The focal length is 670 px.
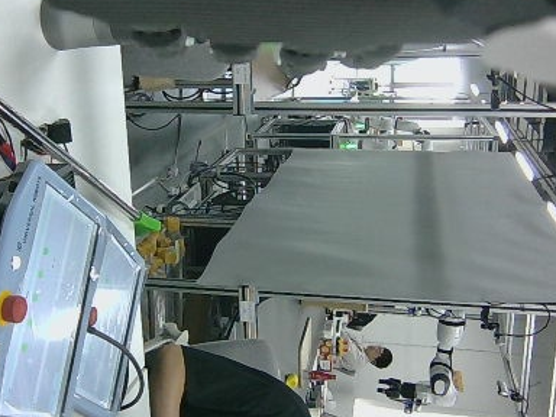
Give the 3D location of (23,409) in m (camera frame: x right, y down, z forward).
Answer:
(-0.283, 0.224, 0.732)

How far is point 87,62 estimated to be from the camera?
1.06m

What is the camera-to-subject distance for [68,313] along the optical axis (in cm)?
83.3

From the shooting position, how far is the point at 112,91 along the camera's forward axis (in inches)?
45.41

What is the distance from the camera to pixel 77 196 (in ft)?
2.83

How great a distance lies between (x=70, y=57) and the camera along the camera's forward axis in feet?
3.30

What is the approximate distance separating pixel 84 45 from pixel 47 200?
282 mm

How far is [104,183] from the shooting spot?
112.6 centimetres

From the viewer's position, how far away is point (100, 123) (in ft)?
3.65

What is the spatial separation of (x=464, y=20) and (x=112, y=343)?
0.98 m

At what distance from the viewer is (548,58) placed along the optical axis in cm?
10.2

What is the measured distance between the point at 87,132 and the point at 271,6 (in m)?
1.02

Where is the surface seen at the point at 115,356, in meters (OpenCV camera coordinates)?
(-0.256, 0.234, 1.040)

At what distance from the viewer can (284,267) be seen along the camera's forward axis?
2.13 m

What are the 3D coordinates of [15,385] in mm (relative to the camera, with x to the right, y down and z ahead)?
(-286, 193, 714)

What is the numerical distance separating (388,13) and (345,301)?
1.88 metres

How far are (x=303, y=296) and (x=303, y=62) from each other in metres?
1.83
